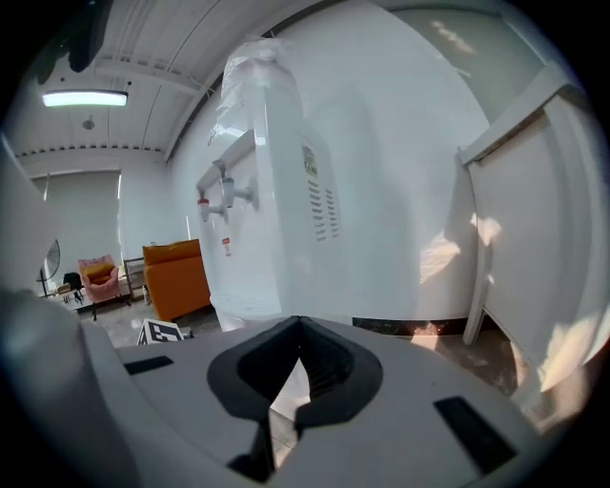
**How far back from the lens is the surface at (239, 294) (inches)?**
approx. 11.8 inches

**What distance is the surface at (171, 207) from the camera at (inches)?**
approx. 89.7 inches

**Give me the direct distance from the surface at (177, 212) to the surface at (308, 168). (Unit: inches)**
approx. 111.8 inches

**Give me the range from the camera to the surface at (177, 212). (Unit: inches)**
approx. 79.2 inches

